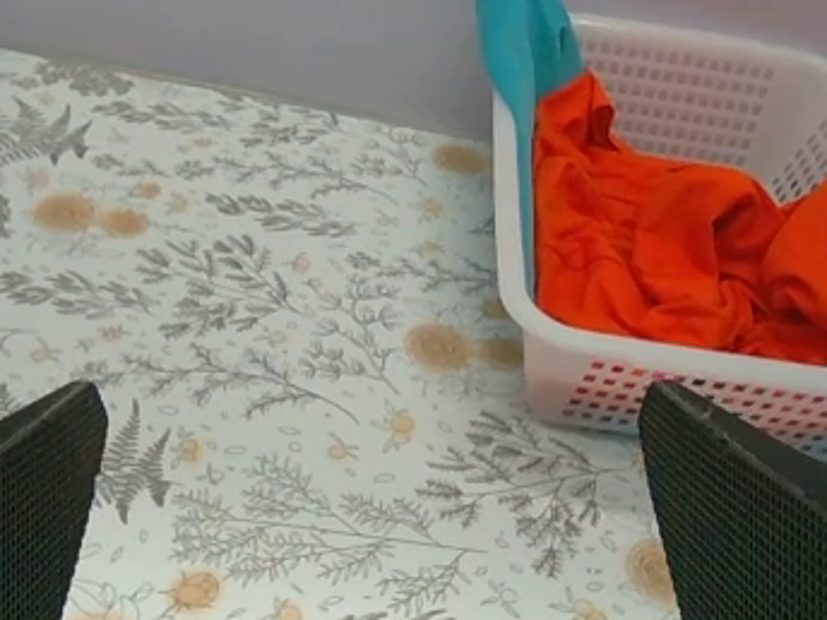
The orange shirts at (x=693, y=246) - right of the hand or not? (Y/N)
Y
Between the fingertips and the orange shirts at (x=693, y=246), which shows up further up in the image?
In the image, the orange shirts at (x=693, y=246) appears further up.
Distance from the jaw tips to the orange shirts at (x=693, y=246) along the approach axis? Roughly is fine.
About 29 centimeters, forward only.
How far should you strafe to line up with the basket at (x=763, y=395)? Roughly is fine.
19 centimeters right, roughly.
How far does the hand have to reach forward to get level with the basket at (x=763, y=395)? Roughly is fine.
Looks like 17 centimeters.
